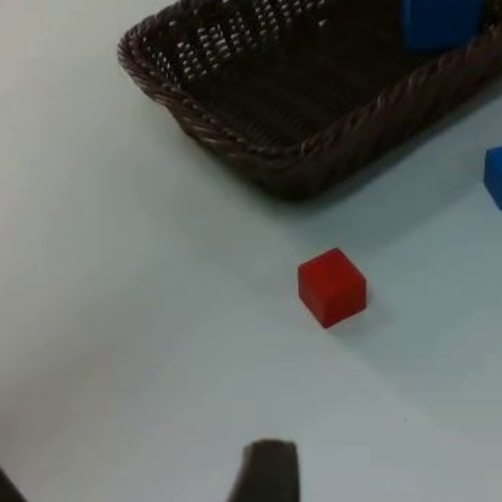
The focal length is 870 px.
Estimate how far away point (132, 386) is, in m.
0.487
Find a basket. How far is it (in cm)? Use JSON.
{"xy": [281, 66], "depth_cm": 66.2}
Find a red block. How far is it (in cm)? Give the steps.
Location: (333, 286)
Edge pixels: (317, 257), (346, 316)
Apparent size = √((346 - 317)² + (316 - 257)²) = 66 px
Actual size ≈ 3.8 cm
Depth = focal length · actual size / apparent size = 870 · 3.8 / 66 = 50.1 cm
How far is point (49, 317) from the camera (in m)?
0.528
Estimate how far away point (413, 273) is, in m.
0.523
